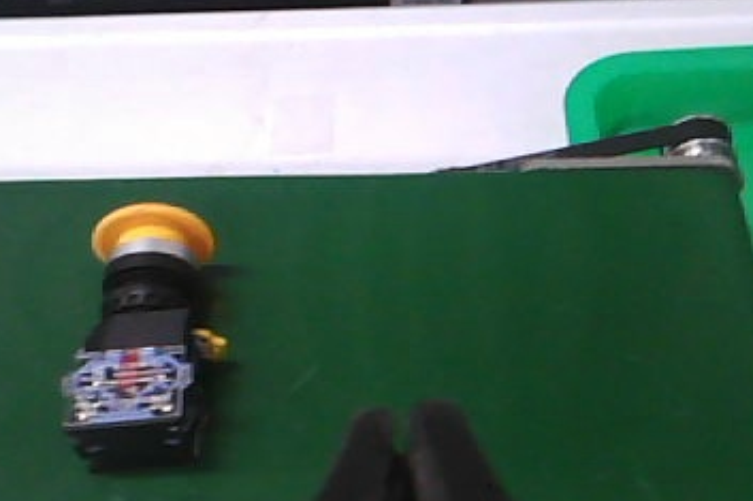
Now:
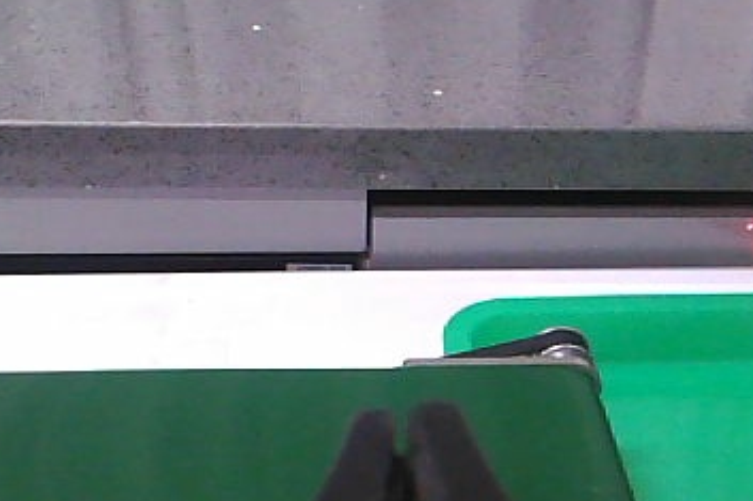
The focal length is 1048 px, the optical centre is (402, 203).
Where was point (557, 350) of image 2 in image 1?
[694, 146]
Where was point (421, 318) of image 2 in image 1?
[540, 72]
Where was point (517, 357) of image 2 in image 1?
[648, 152]
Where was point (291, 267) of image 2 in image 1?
[395, 1]
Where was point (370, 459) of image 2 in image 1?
on the gripper
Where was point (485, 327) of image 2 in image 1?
[613, 86]
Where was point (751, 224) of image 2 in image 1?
out of view
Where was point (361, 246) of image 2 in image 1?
out of view
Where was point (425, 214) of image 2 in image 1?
out of view
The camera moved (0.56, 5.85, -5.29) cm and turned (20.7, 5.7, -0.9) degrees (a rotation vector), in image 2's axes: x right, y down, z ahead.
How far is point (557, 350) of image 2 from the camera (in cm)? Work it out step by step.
In image 1: (694, 146)
Lens distortion: small
Corrected for the turn = (694, 146) rotated by (-20.7, -5.7, 0.9) degrees = (592, 536)
Shift in y = 536 - 350 = 186 px
Pixels from centre = 536 - 203 = 333 px
Depth = (focal length × move down - pixels from centre × move ahead) / shift = (1048 × 5.85 - 333 × (-5.29)) / 186 = (6130.8 - (-1761.57)) / 186 = 7892.37 / 186 = 42.4 cm
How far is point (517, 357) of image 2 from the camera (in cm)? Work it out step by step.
In image 1: (648, 152)
Lens distortion: small
Corrected for the turn = (648, 152) rotated by (-20.7, -5.7, 0.9) degrees = (546, 543)
Shift in y = 543 - 357 = 186 px
Pixels from centre = 543 - 203 = 340 px
Depth = (focal length × move down - pixels from centre × move ahead) / shift = (1048 × 5.85 - 340 × (-5.29)) / 186 = (6130.8 - (-1798.6)) / 186 = 7929.4 / 186 = 42.6 cm
